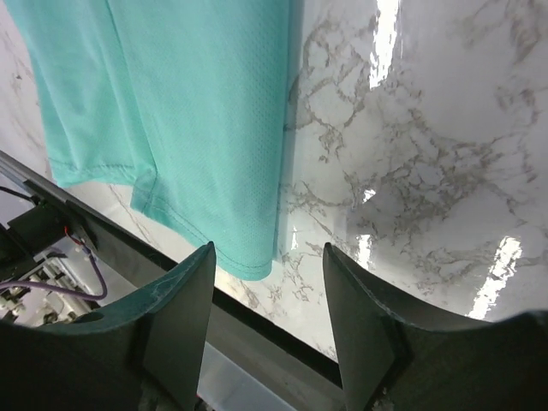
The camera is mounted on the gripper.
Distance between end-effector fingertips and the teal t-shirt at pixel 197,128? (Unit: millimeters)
68
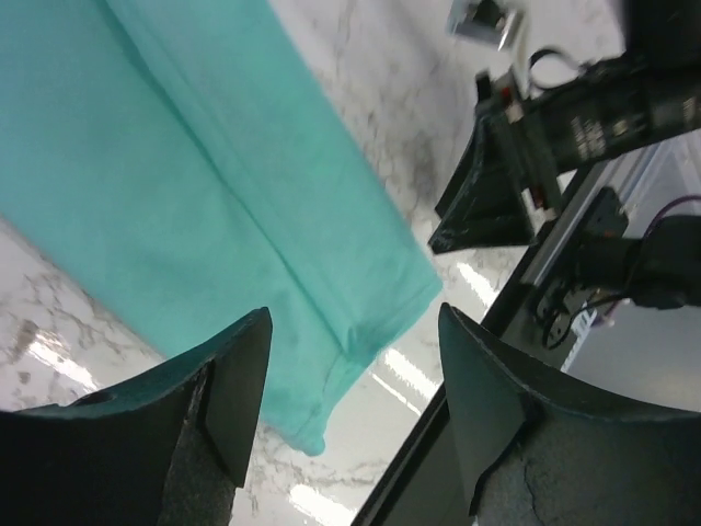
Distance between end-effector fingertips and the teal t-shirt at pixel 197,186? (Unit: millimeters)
187
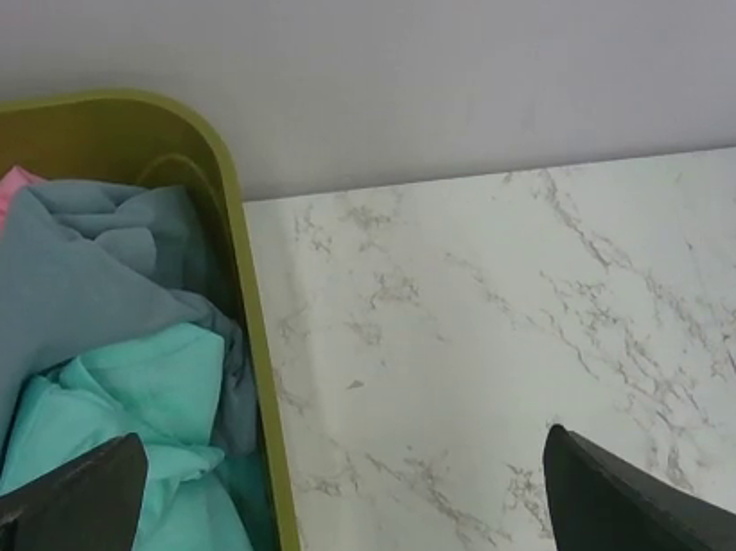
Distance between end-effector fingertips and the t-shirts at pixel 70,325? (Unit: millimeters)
192
